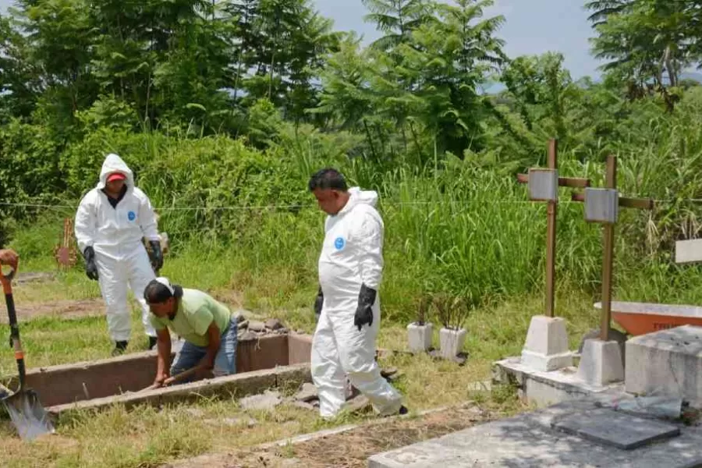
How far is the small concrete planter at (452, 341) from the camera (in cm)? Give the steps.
Edge pixels: (452, 328), (452, 359)
True span ≈ 25.2 cm
Span in the image = 359 − 328 = 31 px
Focal length ≈ 850 px
Distance from the camera = focal length × true span / span in the image = 850 × 25.2 / 31 = 691.0 cm
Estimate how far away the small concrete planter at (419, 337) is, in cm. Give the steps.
Edge pixels: (417, 322), (417, 352)
True span ≈ 25.4 cm
Span in the image = 352 − 322 = 30 px
Distance from the camera = focal length × true span / span in the image = 850 × 25.4 / 30 = 719.7 cm
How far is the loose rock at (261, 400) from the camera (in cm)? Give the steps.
Edge pixels: (241, 408), (282, 396)
True span ≈ 29.5 cm
Span in the image = √((282 − 241)² + (408 − 396)²) = 43 px
Distance from the camera = focal length × true span / span in the image = 850 × 29.5 / 43 = 583.1 cm
